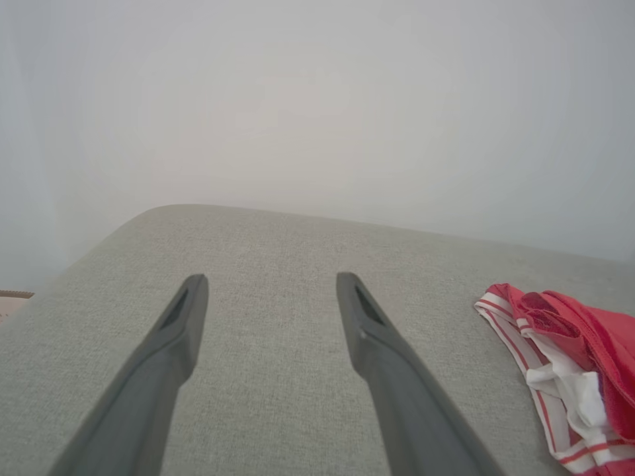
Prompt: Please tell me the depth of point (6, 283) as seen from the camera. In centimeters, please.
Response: 65.3 cm

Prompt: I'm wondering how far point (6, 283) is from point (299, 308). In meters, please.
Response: 0.773 m

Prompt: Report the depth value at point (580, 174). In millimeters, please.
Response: 682 mm

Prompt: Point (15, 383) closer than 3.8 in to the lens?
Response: no

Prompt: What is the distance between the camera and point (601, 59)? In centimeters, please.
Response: 57.5 cm

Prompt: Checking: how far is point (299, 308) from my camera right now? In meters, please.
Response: 0.318 m

